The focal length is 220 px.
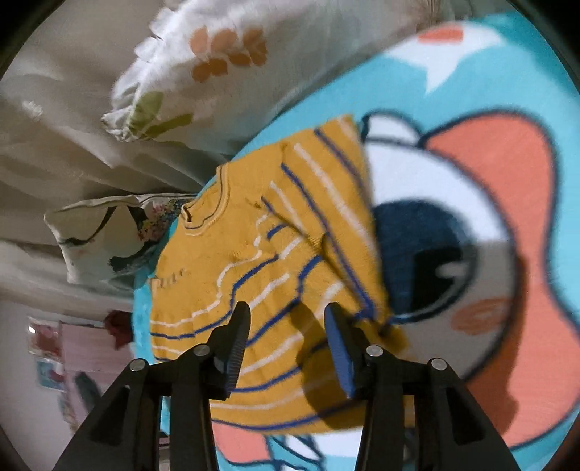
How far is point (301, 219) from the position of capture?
16.2 cm

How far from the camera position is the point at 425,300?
110 millimetres

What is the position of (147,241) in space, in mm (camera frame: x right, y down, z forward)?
(-291, -16, 397)

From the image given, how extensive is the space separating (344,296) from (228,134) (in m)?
0.240

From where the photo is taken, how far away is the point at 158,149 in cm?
28.5

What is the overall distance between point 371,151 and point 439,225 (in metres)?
0.080

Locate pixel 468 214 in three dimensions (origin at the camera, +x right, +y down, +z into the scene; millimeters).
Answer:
(105, -20, 98)

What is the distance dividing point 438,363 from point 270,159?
200 mm

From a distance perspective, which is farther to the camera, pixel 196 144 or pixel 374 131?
pixel 196 144

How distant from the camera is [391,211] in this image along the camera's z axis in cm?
13.6

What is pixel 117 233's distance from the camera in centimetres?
32.7

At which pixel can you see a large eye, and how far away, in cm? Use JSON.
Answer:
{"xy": [428, 261], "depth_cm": 11.4}

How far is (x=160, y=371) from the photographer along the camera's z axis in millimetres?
66

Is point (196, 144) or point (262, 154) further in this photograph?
point (196, 144)

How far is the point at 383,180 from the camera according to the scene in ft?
0.472

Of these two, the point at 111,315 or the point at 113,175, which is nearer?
the point at 113,175

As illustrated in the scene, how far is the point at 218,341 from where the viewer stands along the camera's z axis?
0.087 meters

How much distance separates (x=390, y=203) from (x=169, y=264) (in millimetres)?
335

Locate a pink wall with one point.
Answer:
(83,348)
